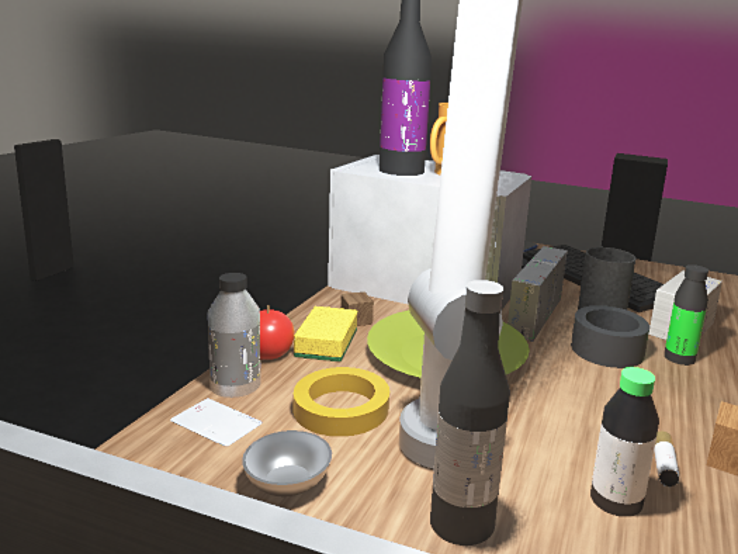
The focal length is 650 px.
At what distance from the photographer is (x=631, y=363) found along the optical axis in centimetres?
88.3

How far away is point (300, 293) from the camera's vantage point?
2936 mm

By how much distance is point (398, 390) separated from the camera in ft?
2.695

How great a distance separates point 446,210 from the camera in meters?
0.606

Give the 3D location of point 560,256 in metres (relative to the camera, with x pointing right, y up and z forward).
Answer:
(0.312, 0.033, 1.041)

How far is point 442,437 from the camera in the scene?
56.2 centimetres

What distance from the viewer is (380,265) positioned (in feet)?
3.512

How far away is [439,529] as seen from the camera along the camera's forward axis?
0.590m

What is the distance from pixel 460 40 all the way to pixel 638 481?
0.436 meters

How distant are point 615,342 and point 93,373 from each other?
1867 mm

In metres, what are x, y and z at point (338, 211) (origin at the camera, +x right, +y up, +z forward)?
(-0.049, 0.107, 1.075)

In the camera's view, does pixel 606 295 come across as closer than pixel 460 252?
No

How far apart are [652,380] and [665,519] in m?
0.141

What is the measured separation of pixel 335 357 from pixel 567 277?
1.723ft

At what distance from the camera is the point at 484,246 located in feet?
2.016
